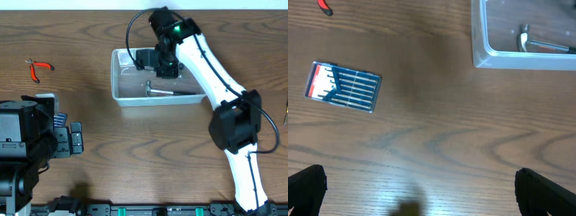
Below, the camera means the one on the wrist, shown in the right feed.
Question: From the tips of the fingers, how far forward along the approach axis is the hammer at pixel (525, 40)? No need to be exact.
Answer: ~34 centimetres

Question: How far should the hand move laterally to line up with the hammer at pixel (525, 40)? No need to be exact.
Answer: 21 centimetres right

